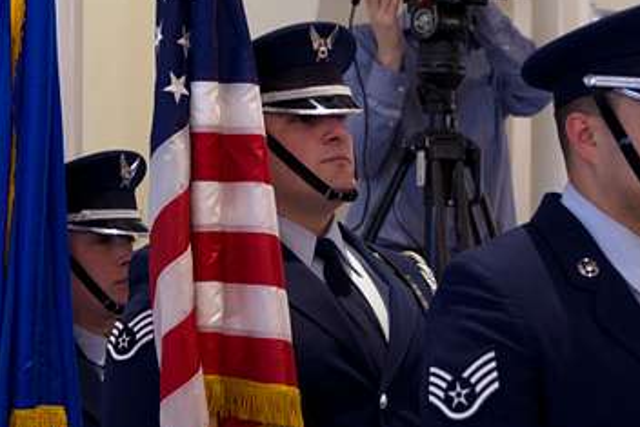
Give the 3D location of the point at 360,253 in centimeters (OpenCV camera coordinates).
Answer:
(7, 6, 274)

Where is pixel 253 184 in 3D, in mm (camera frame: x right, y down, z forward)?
(-103, -45, 2601)

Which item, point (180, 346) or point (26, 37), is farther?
point (26, 37)

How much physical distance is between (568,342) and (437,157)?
6.39 feet

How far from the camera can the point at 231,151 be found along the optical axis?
264cm

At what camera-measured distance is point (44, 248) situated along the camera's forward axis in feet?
9.77

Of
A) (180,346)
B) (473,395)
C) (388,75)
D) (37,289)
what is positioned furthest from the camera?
(388,75)

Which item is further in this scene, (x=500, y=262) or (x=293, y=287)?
(x=293, y=287)

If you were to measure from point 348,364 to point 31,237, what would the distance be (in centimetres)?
73

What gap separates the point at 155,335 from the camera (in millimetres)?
2544

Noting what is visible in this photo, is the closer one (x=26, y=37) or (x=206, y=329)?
(x=206, y=329)

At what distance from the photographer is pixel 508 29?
14.3 ft

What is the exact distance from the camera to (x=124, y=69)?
5740 mm

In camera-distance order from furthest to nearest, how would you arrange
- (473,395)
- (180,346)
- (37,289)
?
(37,289)
(180,346)
(473,395)

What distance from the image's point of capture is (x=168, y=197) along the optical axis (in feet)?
8.70

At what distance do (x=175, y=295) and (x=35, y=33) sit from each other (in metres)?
0.80

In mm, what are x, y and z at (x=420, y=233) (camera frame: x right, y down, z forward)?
(249, 49, 4165)

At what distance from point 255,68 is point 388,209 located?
1.30 m

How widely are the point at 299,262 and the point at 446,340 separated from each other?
657 mm

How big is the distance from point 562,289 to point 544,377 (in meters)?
0.12

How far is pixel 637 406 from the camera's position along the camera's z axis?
200 cm

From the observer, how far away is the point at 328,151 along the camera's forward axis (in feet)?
8.76

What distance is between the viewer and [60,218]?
302 cm
